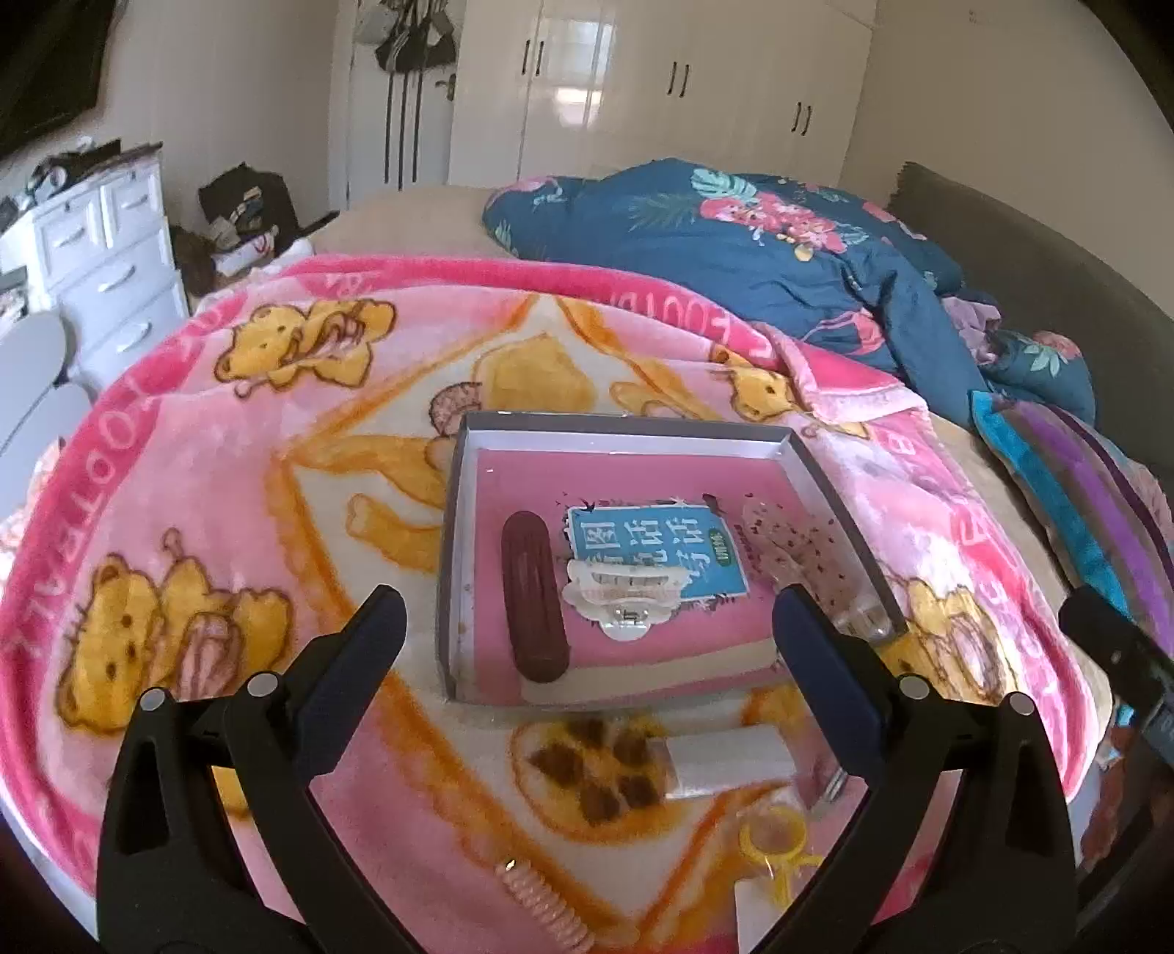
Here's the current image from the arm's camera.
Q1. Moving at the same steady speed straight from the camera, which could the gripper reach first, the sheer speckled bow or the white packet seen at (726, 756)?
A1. The white packet

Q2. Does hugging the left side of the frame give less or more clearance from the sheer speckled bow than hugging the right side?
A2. More

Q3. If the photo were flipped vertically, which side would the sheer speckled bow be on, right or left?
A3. Right

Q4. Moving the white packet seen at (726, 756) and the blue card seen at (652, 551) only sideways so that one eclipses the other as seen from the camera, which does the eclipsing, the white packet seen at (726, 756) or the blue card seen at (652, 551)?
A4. The white packet

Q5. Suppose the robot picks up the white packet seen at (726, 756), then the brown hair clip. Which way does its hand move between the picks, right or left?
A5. Left

